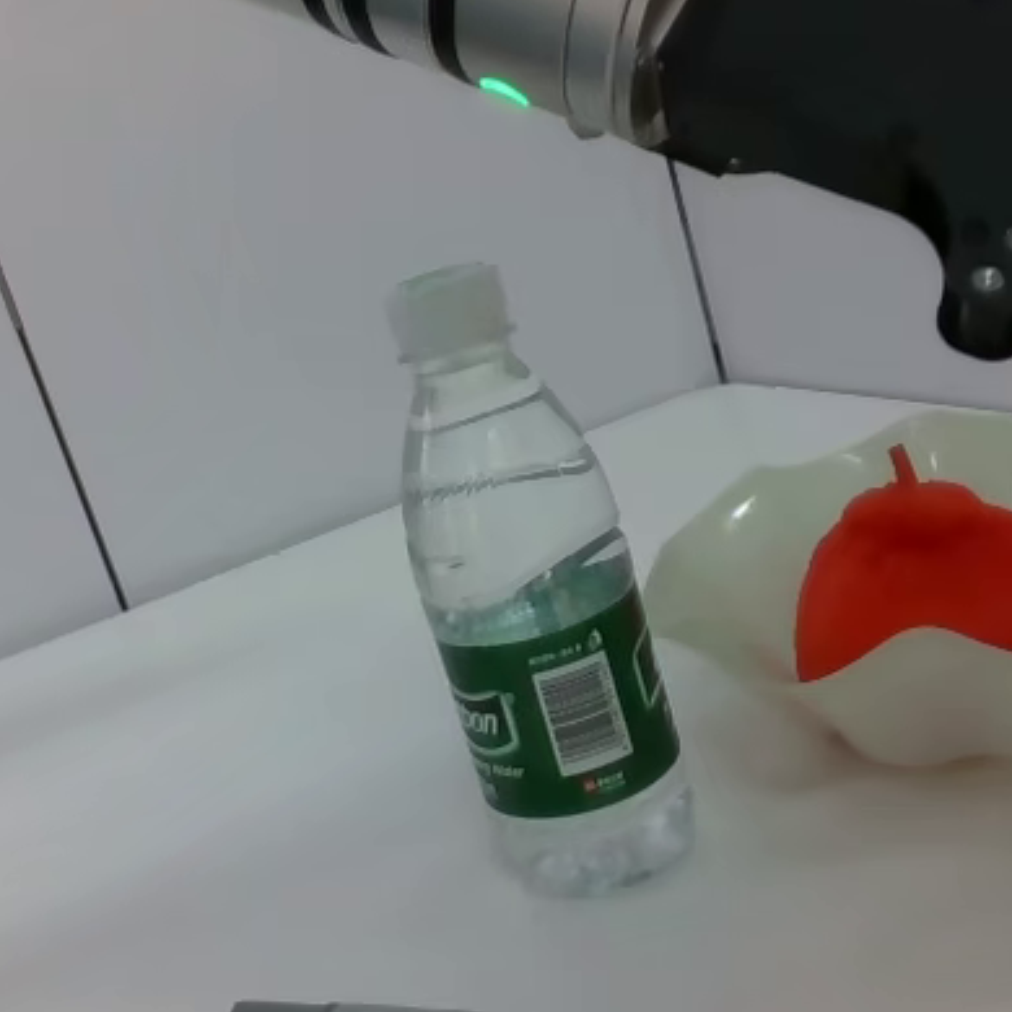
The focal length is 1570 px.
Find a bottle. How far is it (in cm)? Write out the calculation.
Location: (535, 644)
Opposite edges: (442, 271), (610, 889)
Span in pixels = sqrt((610 - 442)^2 + (889 - 271)^2) = 640 px
Actual span: about 17.8 cm
Depth = focal length * actual span / span in pixels = 1570 * 17.8 / 640 = 43.7 cm
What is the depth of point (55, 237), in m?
0.863
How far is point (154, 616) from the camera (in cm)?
85.4
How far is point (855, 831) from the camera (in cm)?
44.2
